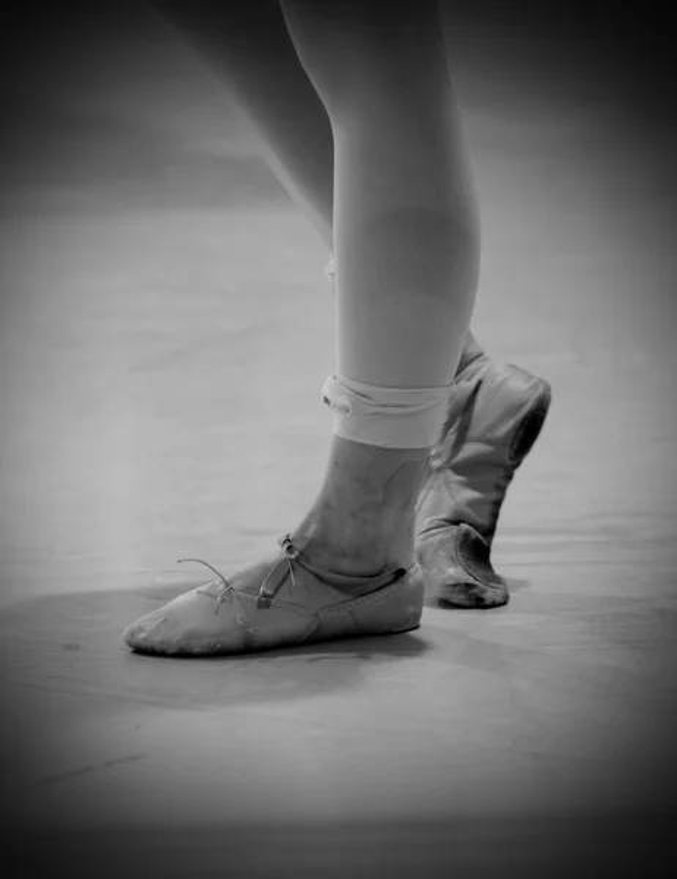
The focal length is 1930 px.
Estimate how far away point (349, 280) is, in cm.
148.1
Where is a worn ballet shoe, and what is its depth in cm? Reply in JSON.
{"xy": [279, 608], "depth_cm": 148.3}
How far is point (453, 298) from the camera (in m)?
1.484
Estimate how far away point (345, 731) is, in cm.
123.5
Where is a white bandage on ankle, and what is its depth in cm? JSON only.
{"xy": [386, 413], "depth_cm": 148.3}
